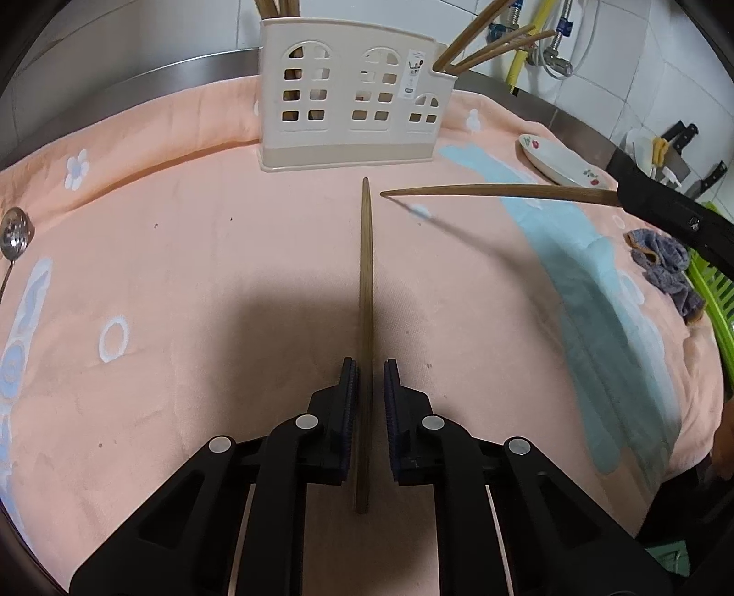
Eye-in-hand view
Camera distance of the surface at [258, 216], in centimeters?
18.5 centimeters or so.

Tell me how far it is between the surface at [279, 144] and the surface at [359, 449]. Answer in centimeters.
~23.6 centimeters

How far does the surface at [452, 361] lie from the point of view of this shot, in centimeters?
The camera is 13.8 centimeters from the surface at [452, 361].

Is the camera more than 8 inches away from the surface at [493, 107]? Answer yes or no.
Yes

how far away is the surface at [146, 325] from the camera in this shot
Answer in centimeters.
Its depth is about 11.9 centimeters.

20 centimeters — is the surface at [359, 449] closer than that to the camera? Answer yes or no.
Yes

